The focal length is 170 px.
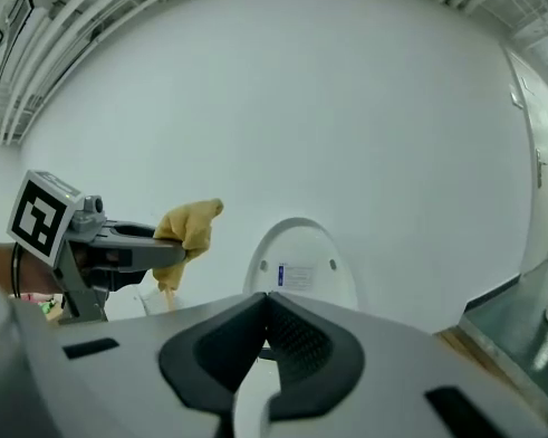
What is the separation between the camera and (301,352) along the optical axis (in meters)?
0.073

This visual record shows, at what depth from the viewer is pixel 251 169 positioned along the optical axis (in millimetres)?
658

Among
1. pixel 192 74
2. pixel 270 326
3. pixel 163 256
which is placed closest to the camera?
pixel 270 326

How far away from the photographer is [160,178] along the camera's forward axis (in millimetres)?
710

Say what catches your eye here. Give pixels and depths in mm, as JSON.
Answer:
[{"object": "cloth", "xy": [190, 228], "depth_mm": 171}]

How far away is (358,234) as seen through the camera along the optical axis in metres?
0.651

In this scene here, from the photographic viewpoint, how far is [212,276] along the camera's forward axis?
724 millimetres

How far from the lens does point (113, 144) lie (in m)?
0.733

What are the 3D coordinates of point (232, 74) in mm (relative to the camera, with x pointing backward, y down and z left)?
(-618, -670, 185)

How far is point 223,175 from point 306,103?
18.07 inches

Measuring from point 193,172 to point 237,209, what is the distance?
26.4 cm

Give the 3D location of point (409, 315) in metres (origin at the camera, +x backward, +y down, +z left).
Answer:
(-0.696, 0.513, -0.717)

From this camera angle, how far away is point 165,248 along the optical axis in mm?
166

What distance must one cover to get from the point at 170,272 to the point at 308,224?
50.8 cm

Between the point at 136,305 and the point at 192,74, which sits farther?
the point at 192,74

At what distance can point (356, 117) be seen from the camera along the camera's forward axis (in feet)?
1.935

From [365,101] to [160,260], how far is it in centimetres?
85.3

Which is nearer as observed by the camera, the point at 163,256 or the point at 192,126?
the point at 163,256
